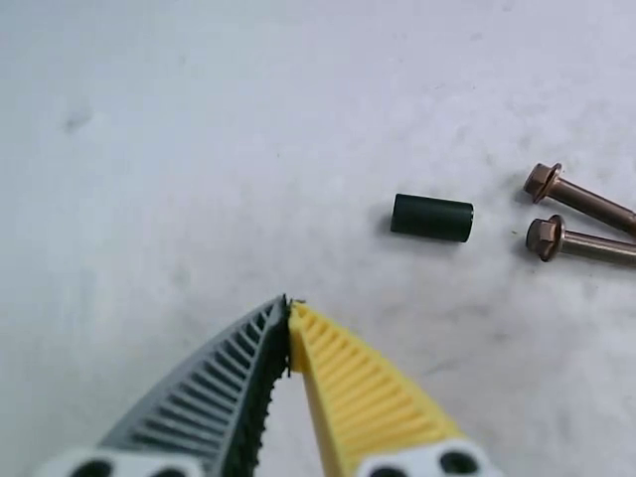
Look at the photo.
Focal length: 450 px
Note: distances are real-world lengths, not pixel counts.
[INFO] the spot at column 440, row 371–the spot at column 113, row 310 distance: 13.0 centimeters
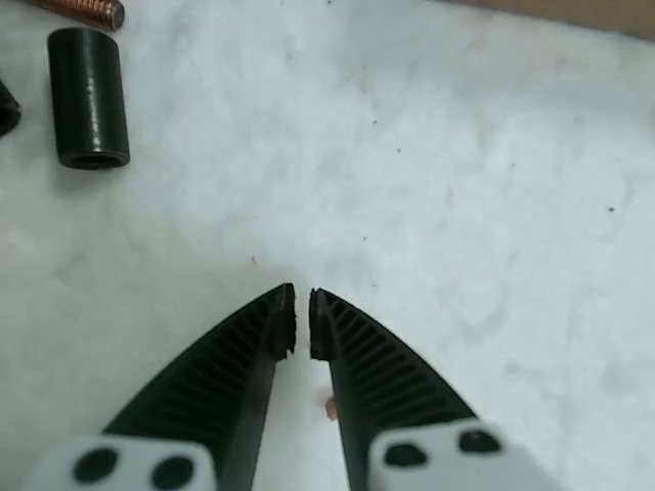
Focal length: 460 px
[INFO] the spot at column 239, row 115–the spot at column 194, row 263 distance: 4.6 centimeters
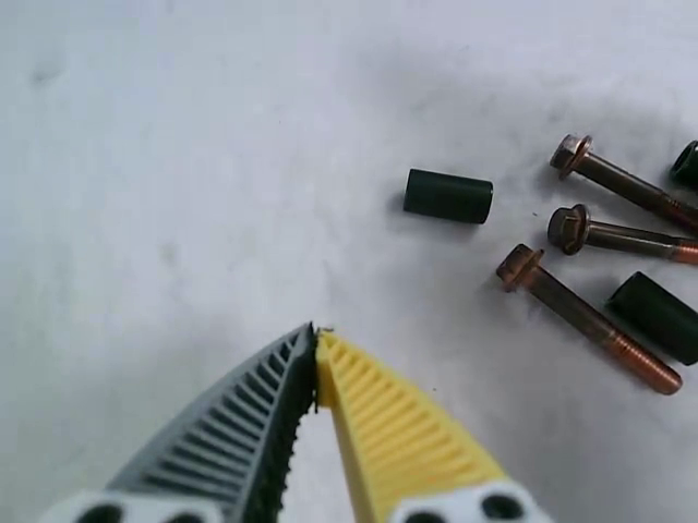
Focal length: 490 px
[INFO] the spot at column 673, row 292–the spot at column 407, row 194 distance: 10.3 centimeters
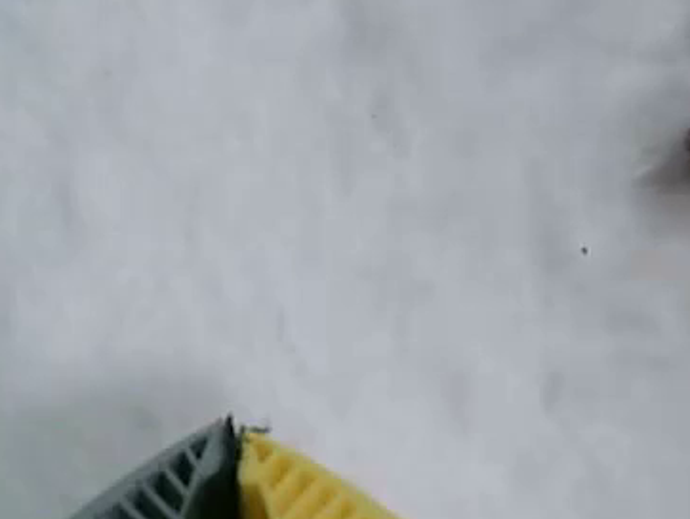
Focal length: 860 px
[INFO] the spot at column 172, row 42–the spot at column 304, row 283 distance: 4.3 centimeters
